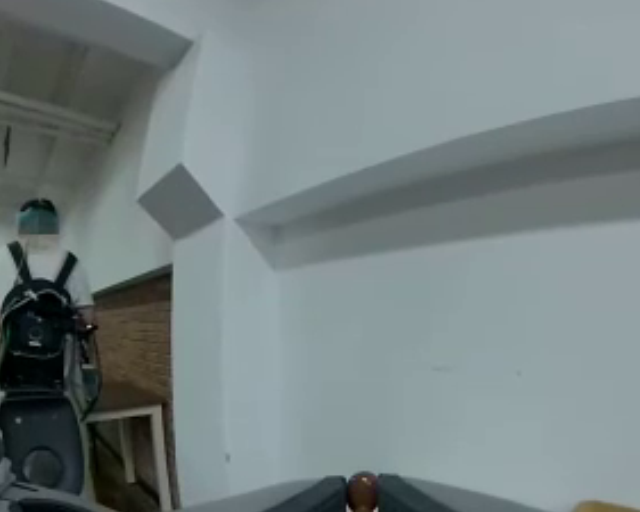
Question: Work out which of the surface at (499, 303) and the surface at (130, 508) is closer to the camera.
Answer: It looks like the surface at (499, 303) is nearer.

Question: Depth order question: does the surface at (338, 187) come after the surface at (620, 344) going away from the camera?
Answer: yes

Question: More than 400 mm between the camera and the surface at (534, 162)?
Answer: yes

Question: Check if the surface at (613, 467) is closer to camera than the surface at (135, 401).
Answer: yes

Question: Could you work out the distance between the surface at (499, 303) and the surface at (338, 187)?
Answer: The distance is about 465 mm.

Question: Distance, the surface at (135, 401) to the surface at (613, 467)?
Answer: It's about 2107 mm.

